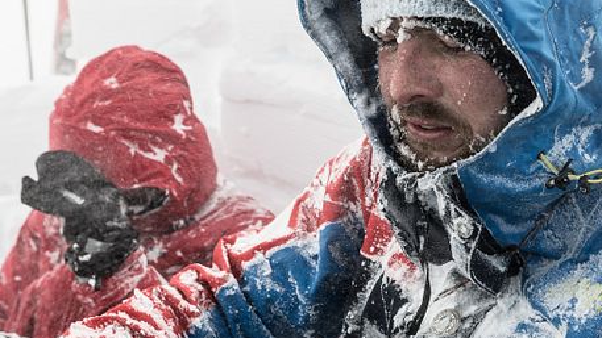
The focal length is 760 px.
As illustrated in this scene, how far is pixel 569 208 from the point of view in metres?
1.02

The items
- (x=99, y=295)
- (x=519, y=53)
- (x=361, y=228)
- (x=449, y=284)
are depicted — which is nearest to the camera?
(x=519, y=53)

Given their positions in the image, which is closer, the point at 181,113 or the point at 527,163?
the point at 527,163

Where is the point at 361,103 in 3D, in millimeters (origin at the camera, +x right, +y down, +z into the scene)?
(105, -114, 1310)

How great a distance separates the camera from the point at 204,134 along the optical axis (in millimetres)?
2217

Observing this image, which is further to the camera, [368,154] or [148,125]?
[148,125]

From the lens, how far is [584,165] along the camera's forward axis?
3.25ft

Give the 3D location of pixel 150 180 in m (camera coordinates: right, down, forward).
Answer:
(-0.40, 0.03, 2.07)

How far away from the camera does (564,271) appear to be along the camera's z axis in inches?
40.2

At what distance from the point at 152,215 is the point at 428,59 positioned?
1.18 m

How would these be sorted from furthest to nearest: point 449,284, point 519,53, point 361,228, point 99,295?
point 99,295 > point 361,228 > point 449,284 > point 519,53

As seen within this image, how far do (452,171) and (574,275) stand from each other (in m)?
0.22

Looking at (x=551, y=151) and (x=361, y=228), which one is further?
(x=361, y=228)

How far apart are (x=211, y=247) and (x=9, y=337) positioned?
0.52 meters

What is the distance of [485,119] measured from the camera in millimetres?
1068

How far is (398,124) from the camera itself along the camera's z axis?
46.0 inches

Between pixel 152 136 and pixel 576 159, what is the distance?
1.37 m

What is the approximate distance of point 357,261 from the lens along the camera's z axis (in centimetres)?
137

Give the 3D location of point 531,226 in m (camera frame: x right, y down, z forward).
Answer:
(0.32, 0.08, 1.04)

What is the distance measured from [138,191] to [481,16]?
4.09 feet

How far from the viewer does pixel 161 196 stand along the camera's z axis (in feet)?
6.70

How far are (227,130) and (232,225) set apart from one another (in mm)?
763

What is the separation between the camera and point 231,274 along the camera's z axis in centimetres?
145
